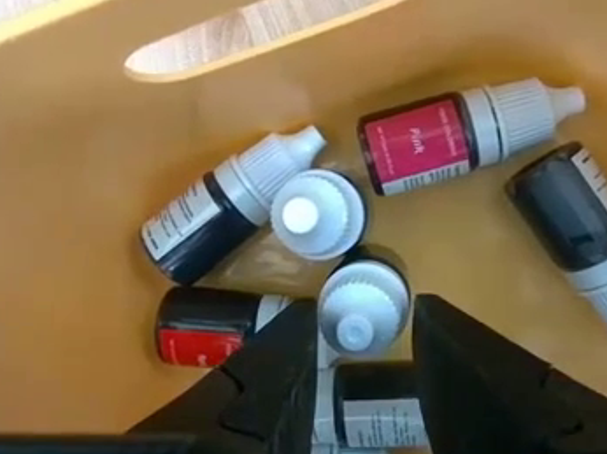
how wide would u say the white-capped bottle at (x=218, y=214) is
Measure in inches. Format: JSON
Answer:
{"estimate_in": 0.7}
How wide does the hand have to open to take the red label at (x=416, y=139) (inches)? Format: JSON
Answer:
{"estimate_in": 0.6}
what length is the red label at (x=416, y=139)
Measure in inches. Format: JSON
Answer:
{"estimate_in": 0.8}
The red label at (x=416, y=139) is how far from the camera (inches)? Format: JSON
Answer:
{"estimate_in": 4.8}
